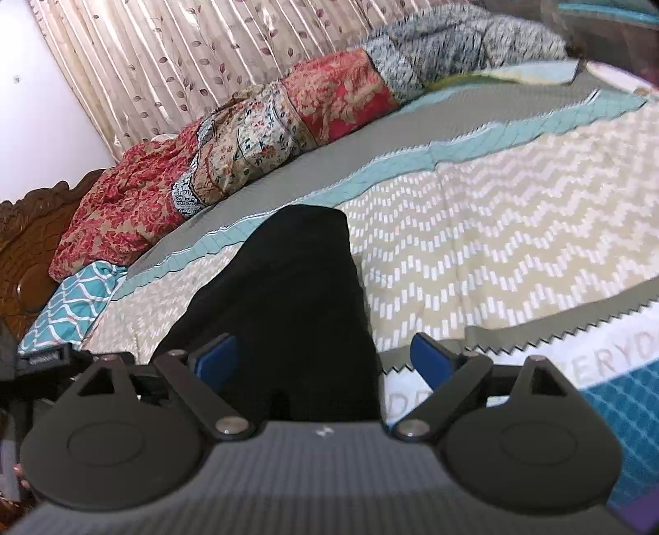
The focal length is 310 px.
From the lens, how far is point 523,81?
1.391 feet

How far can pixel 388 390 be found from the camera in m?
0.192

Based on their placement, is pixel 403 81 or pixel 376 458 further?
pixel 403 81

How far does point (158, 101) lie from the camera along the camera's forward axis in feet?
3.841

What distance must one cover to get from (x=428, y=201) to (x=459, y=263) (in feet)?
0.383

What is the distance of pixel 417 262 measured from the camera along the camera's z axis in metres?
0.264

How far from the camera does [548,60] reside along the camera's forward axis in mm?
413

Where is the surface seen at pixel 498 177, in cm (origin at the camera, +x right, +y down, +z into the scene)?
(19.4, -10.0, 29.2)

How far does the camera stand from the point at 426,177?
36.3 cm

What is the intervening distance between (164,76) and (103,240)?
843 mm

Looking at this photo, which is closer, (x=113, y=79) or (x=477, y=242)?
(x=477, y=242)

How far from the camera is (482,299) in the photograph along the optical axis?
0.199 meters

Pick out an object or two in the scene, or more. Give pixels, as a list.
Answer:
- pants [288, 296]

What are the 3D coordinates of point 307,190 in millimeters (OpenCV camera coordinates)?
(-28, -137, 539)

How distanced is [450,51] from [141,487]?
2.629 feet

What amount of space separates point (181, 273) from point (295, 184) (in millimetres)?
288

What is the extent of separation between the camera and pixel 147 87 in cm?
112.2

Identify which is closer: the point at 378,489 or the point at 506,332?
the point at 378,489
